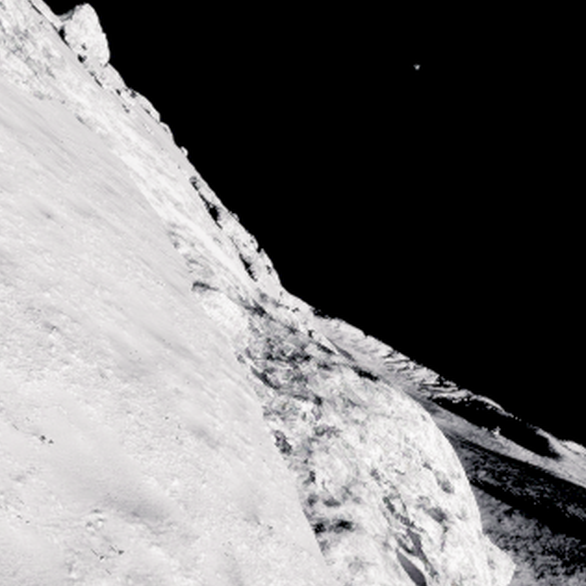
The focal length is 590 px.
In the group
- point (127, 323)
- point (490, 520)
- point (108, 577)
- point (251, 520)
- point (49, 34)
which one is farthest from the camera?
point (490, 520)

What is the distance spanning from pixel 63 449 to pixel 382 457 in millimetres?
8265

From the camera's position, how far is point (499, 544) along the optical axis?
191 feet

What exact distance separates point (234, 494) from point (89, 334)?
2.64 meters

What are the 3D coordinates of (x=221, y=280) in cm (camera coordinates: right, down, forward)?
(-177, -21, 1430)

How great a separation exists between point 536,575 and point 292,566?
56816 mm

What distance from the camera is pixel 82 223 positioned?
992 cm

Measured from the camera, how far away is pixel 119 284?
9.19 m

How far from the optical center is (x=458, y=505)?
13.2 meters

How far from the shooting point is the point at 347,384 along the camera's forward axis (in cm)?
1304

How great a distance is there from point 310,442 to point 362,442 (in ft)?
5.37

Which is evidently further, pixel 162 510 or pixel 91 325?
pixel 91 325

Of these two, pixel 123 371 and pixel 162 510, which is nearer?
pixel 162 510

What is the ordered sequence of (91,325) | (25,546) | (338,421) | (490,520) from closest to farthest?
(25,546) → (91,325) → (338,421) → (490,520)

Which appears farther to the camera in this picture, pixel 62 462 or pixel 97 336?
pixel 97 336

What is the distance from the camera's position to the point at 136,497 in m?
5.12

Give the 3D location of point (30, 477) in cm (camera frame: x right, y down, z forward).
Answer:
(-206, 144, 423)

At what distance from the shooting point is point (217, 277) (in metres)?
14.3

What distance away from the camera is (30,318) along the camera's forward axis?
614cm

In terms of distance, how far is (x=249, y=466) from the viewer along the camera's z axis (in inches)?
313

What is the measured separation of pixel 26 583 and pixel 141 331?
5187 mm

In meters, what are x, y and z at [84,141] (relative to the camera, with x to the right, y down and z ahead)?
(-5.08, -3.55, 14.42)

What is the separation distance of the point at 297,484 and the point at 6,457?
5684 millimetres
